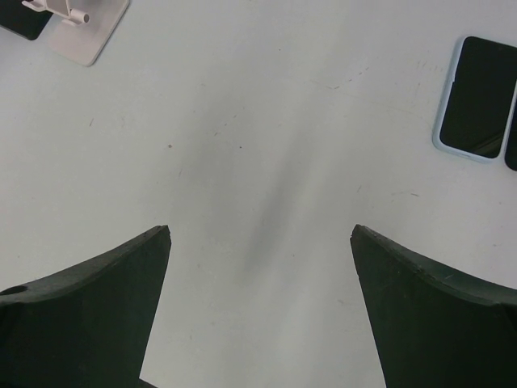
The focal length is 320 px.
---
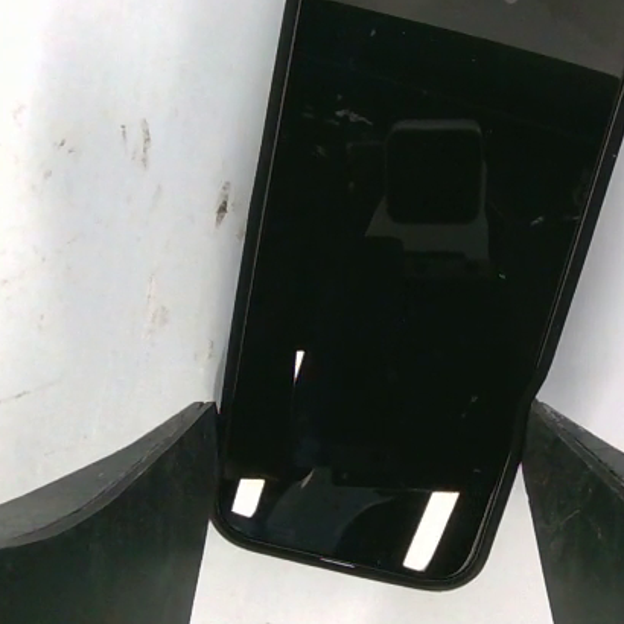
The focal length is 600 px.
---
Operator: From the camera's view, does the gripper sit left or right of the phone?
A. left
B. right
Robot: A
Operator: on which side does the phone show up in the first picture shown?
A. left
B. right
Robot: B
